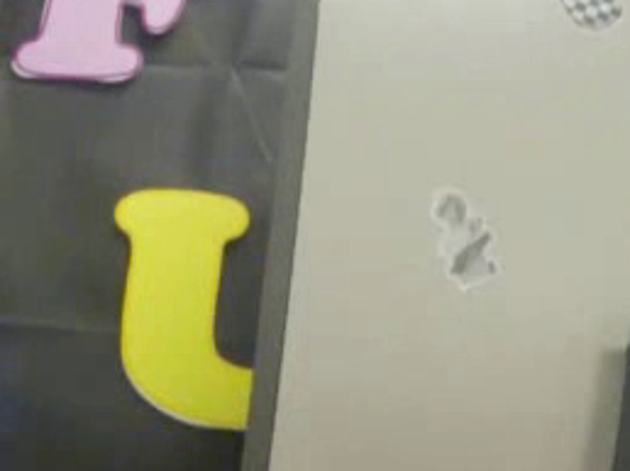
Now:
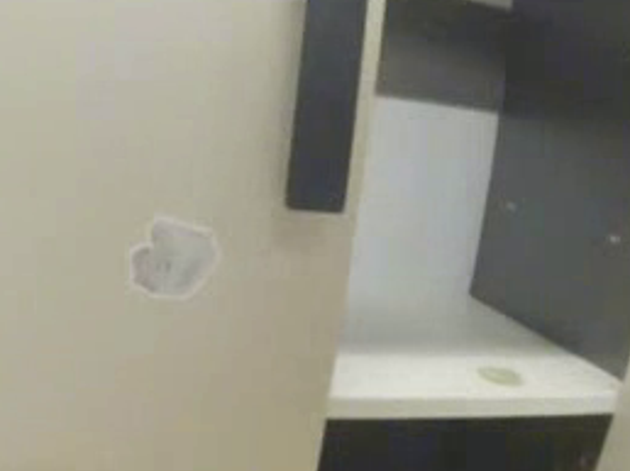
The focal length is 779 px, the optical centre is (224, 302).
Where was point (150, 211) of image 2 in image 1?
out of view
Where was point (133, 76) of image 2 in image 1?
[484, 415]
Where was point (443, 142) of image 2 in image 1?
out of view
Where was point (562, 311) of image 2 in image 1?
out of view
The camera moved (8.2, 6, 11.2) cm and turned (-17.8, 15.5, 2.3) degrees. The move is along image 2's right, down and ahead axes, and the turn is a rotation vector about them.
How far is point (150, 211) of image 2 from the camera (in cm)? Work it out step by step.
In image 1: out of view, so can't triangulate
Depth by eye ≈ 42.9 cm
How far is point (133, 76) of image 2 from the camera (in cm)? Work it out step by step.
In image 1: (484, 415)
Lens distortion: too large to triangulate
Depth by eye ≈ 40.1 cm
